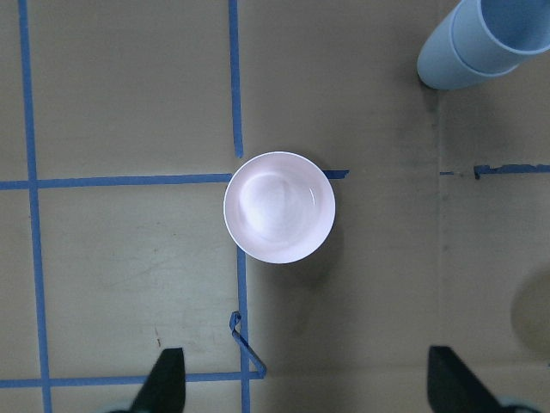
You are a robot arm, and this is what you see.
[request] the depth at the spot at (374,224)? Round it. Don't use digits.
[reply] nineteen inches
[request] the depth at the spot at (321,43)? Round it. Don't use digits.
[reply] eighteen inches
[request] Is the separation between the spot at (204,283) and the camera under 8.7 inches? Write 1 for yes and 0 for no.
[reply] 0
[request] Give me the range from the camera to the spot at (192,379). Round it. Don't use digits.
[reply] nineteen inches
[request] Find the depth of the spot at (475,120). Round it. Don't use digits.
[reply] eighteen inches
[request] Less than 40 inches from the camera: is that where the spot at (350,315) is? Write 1 for yes and 0 for no.
[reply] 1
[request] Could you estimate how far the spot at (380,304) is from the camera? Round it. Don't use digits.
[reply] nineteen inches
